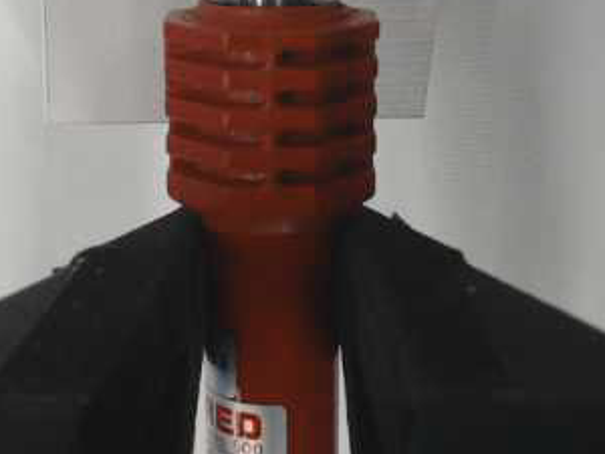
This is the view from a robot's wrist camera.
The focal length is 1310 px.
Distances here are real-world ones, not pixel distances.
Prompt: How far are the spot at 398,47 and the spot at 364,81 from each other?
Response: 4.0 centimeters

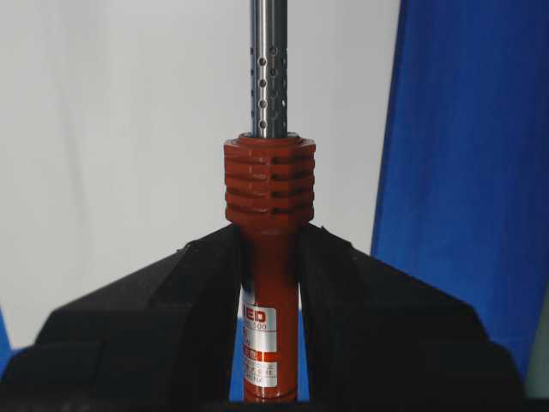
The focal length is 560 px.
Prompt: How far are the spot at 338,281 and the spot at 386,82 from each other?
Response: 23.5 centimeters

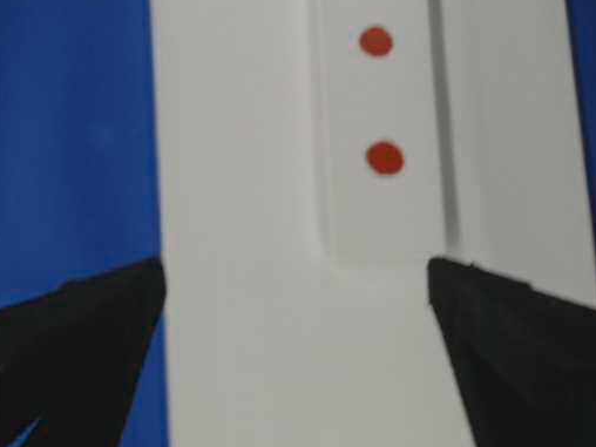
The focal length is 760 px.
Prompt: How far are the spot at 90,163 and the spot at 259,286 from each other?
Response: 10.2 centimeters

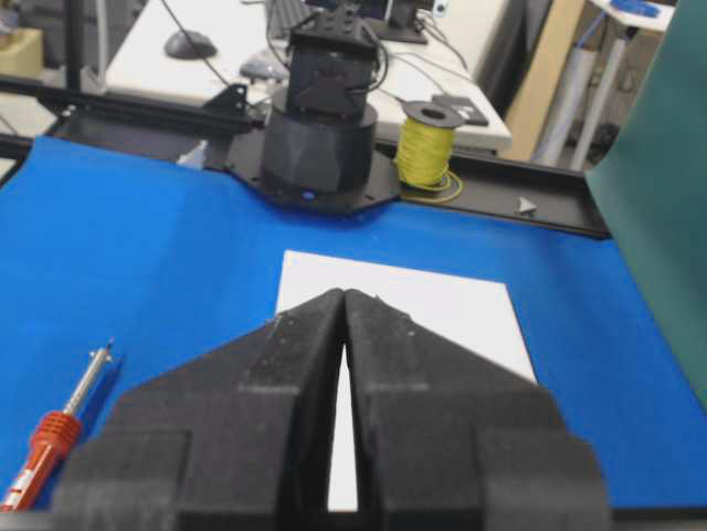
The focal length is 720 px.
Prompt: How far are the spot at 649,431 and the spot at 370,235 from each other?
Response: 30.4 centimeters

